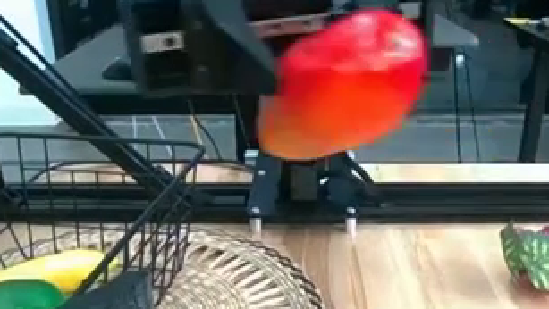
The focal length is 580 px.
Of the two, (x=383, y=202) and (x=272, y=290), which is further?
(x=383, y=202)

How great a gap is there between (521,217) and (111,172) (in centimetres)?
51.6

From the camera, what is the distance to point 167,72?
349 millimetres

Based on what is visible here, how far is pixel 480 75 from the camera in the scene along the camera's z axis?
354.9 centimetres

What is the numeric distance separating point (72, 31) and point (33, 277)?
3512 millimetres

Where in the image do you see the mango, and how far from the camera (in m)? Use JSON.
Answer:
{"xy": [340, 83], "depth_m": 0.265}

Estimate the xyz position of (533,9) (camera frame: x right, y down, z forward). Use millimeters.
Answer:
(1575, -878, 3463)

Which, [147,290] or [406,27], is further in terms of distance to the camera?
[406,27]

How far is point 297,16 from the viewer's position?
32.5cm

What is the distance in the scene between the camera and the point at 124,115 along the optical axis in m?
1.010

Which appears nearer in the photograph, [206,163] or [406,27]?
[406,27]

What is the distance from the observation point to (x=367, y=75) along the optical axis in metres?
0.261

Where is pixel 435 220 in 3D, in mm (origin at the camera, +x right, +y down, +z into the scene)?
(186, 76, 652)

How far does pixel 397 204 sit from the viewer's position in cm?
67.0

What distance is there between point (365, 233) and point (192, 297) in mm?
216

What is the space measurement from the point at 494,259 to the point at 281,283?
0.739 feet

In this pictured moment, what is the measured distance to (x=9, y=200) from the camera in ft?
2.235

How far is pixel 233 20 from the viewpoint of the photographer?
0.305 metres
